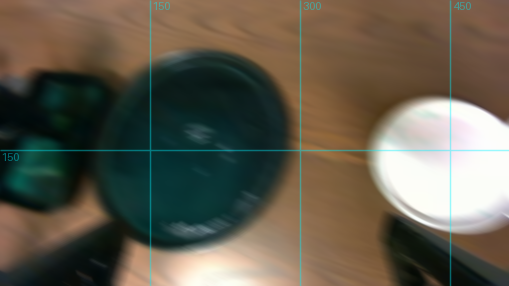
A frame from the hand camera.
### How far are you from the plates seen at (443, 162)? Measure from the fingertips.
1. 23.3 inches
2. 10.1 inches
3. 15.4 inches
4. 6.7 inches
3.

